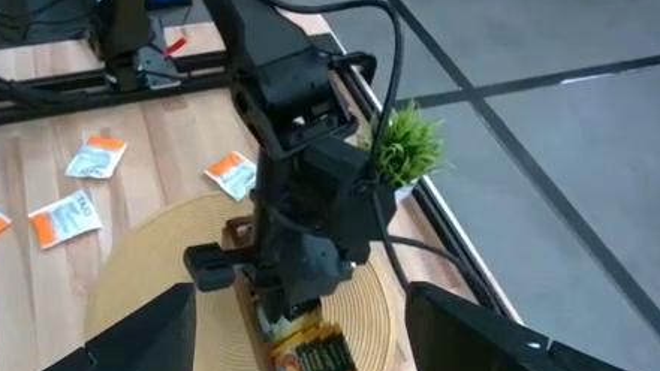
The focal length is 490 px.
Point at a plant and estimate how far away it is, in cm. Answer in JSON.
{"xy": [412, 144], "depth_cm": 59.3}
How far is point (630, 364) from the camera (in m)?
1.52
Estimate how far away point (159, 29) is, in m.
0.85
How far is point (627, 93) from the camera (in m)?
2.28
